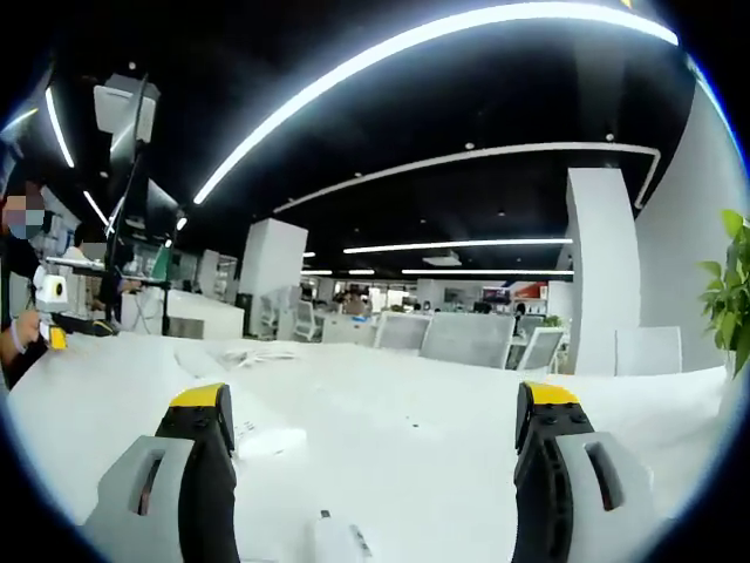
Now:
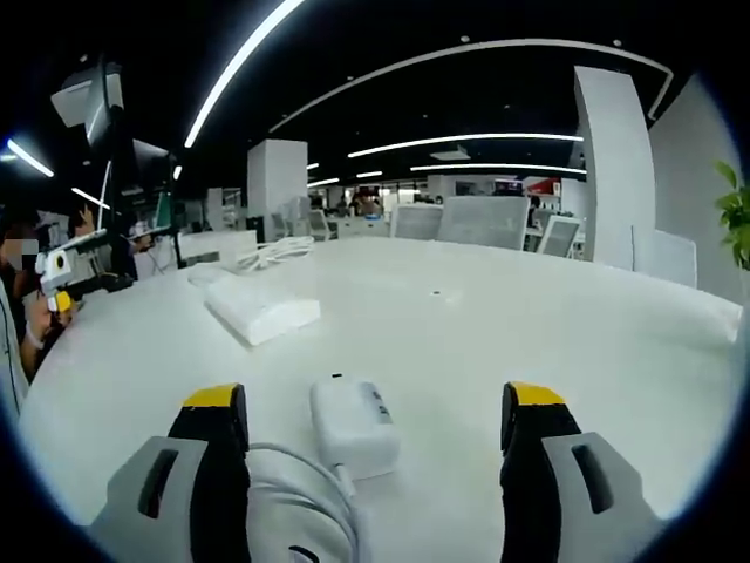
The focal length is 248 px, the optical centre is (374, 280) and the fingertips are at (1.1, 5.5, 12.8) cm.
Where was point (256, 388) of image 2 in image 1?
[244, 508]
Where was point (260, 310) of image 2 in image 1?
[247, 431]
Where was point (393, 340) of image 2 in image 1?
[372, 478]
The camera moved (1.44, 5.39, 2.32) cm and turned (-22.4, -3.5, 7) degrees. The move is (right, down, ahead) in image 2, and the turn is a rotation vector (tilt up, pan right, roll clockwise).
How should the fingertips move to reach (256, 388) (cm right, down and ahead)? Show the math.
In image 1: (244, 508)
Lens distortion: too large to triangulate
Depth by eye ≈ 16.1 cm
Right of the camera ≈ -9.0 cm
Down from the camera ≈ 8.3 cm
Offset = (right, down, depth) - fingertips = (-9.0, 8.3, 16.1) - (1.1, 5.5, 12.8) = (-10.1, 2.8, 3.3) cm
If I closed now, would that point be between the fingertips? no
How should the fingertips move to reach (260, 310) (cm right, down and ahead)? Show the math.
In image 1: (247, 431)
Lens distortion: too large to triangulate
Depth by eye ≈ 23.3 cm
Right of the camera ≈ -11.6 cm
Down from the camera ≈ 3.0 cm
Offset = (right, down, depth) - fingertips = (-11.6, 3.0, 23.3) - (1.1, 5.5, 12.8) = (-12.7, -2.5, 10.5) cm
If I closed now, would that point be between the fingertips? no
